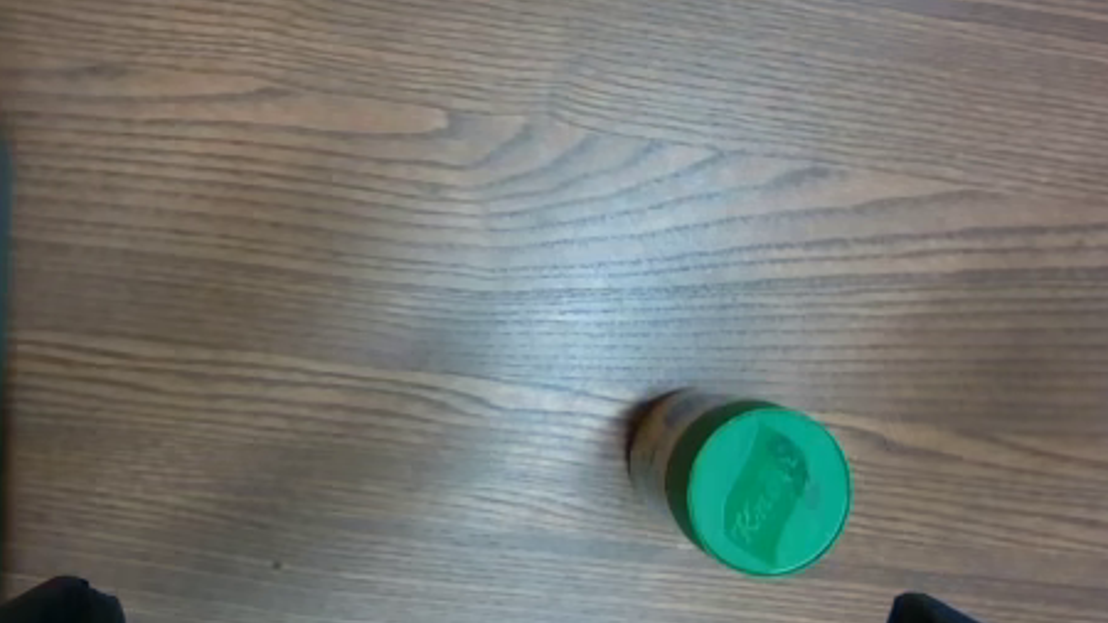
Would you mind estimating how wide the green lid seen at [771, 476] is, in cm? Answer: Somewhere near 6.4 cm.
